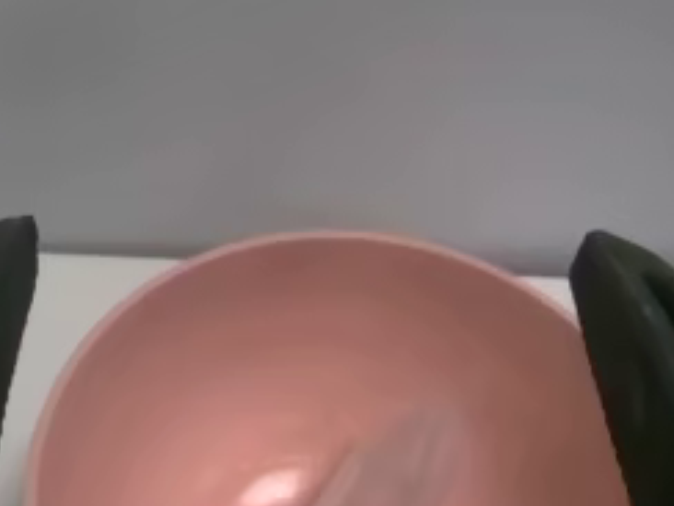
the surface at (178, 344) camera depth: 23.7 centimetres
depth reading for the surface at (501, 322): 24.9 centimetres
the surface at (75, 335) ↔ the surface at (495, 499) distance: 15.0 centimetres
the surface at (495, 499) camera distance: 25.6 centimetres
the surface at (617, 20) observed depth: 27.5 centimetres
the surface at (211, 374) camera depth: 24.8 centimetres
est. distance the surface at (211, 374) to the surface at (178, 344): 1.6 centimetres
the surface at (528, 236) camera depth: 34.1 centimetres
